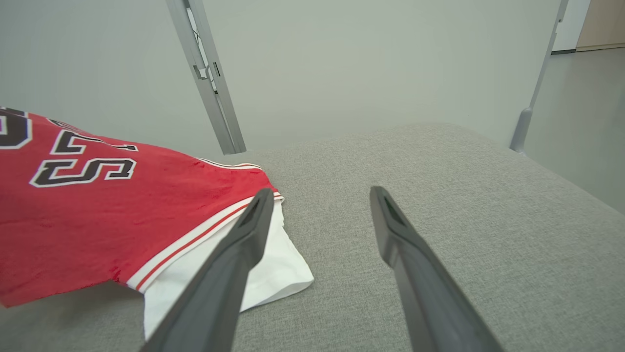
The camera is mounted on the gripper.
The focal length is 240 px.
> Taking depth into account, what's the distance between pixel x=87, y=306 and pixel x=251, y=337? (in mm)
162
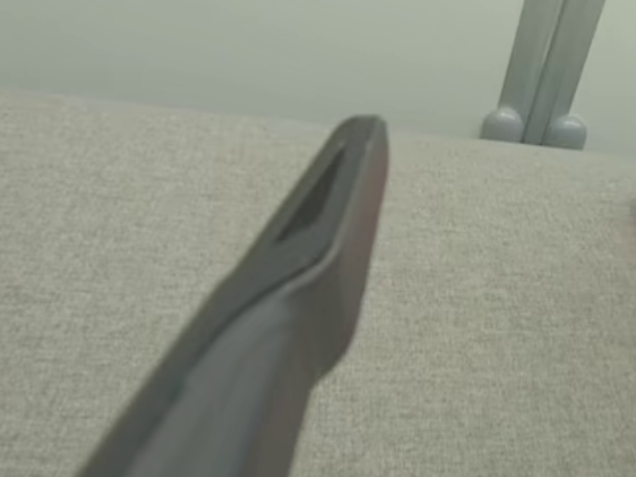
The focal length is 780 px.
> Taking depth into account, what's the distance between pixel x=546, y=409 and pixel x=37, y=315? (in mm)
179
